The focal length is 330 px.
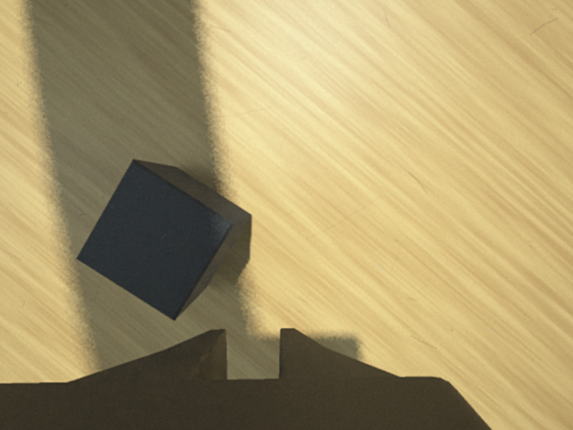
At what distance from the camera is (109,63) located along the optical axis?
0.16m

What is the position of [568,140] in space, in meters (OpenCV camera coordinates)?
(0.130, -0.034, 0.151)

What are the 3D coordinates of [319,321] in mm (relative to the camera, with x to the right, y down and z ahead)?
(16, 53, 163)

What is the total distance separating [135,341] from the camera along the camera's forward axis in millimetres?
168

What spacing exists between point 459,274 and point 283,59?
5.23 inches

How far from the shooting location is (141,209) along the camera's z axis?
0.387 ft

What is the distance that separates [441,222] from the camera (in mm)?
157

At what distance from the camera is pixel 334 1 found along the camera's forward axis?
151 mm

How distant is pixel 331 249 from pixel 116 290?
11.1cm

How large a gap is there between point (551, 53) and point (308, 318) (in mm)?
166

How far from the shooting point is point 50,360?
17.1 centimetres

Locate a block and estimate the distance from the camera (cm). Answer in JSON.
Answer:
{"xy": [162, 236], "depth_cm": 11.9}

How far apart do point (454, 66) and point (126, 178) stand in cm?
14.9

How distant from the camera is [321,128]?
156 millimetres

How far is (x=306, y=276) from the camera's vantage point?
162 mm
